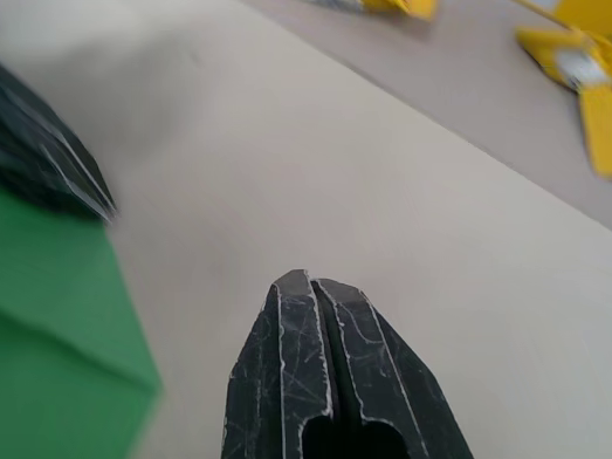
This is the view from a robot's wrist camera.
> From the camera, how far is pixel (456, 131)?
0.246 m
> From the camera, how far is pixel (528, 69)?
0.313 m
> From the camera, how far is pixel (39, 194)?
0.135 m
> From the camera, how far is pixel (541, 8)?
0.348 m
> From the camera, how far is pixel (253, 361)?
0.068 m
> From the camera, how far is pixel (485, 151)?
0.242 m
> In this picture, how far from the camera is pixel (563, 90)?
0.308 m
